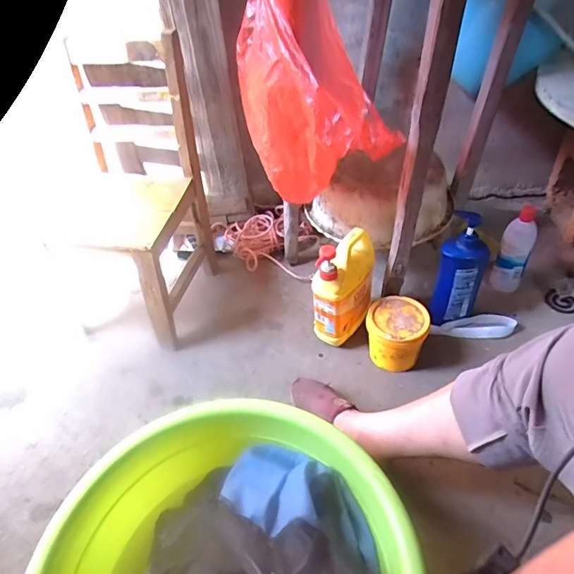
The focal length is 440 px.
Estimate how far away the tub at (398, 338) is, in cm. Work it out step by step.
Endpoints: (397, 295), (397, 372)
True span ≈ 14.8 cm
Span in pixels = 372 - 295 = 77 px
Depth = focal length · true span / span in pixels = 440 · 14.8 / 77 = 84.6 cm
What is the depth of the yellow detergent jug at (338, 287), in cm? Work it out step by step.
Endpoints: (350, 231), (338, 346)
True span ≈ 22.8 cm
Span in pixels = √((350 - 338)² + (346 - 231)²) = 116 px
Depth = focal length · true span / span in pixels = 440 · 22.8 / 116 = 86.5 cm
